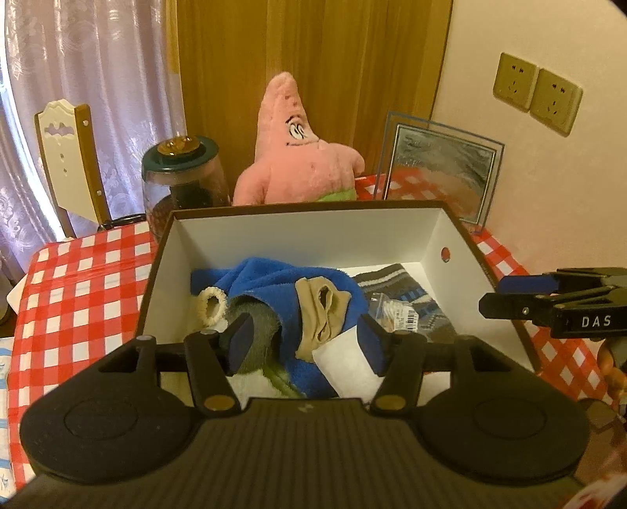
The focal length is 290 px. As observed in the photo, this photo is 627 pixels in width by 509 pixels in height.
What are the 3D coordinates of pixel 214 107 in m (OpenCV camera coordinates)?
(-0.139, -0.215, 0.395)

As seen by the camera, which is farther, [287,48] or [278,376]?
[287,48]

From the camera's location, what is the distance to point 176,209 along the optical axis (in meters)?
0.345

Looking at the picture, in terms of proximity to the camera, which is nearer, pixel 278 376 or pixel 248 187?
pixel 278 376

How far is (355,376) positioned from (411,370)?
0.698 feet

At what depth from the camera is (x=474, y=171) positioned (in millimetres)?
436

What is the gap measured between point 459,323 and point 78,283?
0.553 metres

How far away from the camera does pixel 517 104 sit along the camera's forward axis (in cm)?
36.2

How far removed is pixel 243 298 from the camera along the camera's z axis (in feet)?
0.892

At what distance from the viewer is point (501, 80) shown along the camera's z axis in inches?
14.58

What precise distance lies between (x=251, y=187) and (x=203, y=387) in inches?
13.16

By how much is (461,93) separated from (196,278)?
592 mm

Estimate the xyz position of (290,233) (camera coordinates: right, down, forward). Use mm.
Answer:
(-18, -17, 352)

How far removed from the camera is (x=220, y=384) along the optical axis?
67 mm

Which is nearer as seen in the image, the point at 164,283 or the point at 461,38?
the point at 164,283

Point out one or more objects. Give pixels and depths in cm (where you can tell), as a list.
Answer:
- framed mirror [439,172]
- dark glass jar [182,176]
- blue fleece cloth [274,282]
- pink star plush [297,156]: 37.7 cm
- striped sock [396,282]: 37.5 cm
- white folded cloth [346,366]: 26.8 cm

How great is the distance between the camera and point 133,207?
4.330 ft

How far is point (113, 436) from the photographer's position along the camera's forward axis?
0.041 metres
